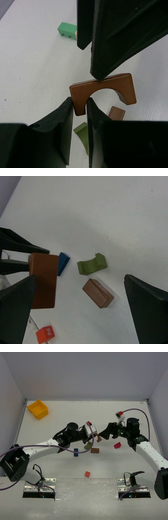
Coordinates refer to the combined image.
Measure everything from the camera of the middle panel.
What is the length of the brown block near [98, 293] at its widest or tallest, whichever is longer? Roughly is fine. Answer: Estimated 0.06 m.
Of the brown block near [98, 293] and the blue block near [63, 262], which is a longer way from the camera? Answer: the blue block
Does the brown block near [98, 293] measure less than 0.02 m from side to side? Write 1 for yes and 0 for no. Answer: 0
